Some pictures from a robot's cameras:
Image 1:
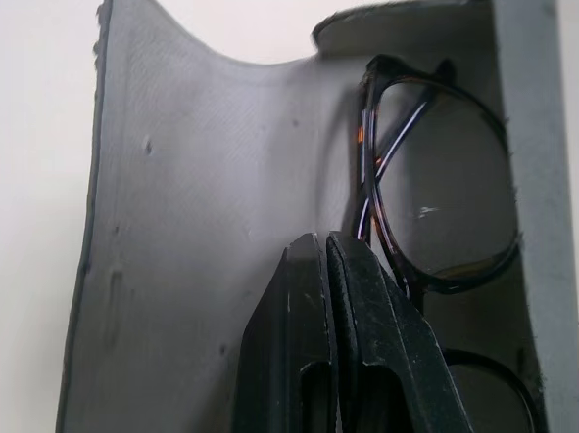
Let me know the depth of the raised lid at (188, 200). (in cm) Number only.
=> 9.1
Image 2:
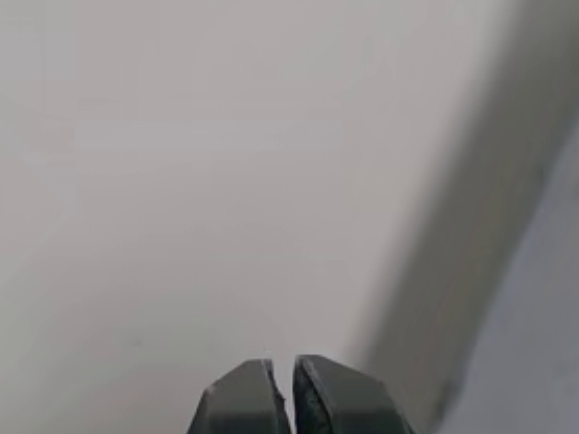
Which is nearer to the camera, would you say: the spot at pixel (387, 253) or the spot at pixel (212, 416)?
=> spot at pixel (212, 416)
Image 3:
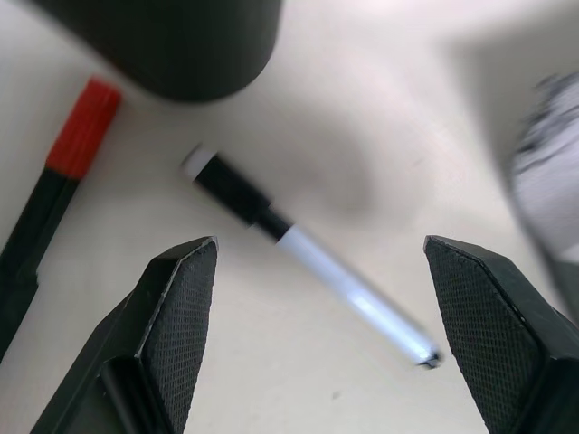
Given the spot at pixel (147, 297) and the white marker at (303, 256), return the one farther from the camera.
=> white marker at (303, 256)
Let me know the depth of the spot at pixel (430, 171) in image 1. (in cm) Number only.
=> 10.5
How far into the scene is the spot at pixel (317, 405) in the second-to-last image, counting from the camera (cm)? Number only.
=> 8.4
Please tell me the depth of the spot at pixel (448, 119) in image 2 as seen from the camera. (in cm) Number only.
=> 16.9
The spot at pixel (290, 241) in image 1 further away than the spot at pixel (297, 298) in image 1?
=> Yes
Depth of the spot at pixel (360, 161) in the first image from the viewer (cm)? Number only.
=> 10.4
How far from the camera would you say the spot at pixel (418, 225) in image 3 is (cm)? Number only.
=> 13.1
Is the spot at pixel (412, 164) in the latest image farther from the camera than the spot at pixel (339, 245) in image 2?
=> No
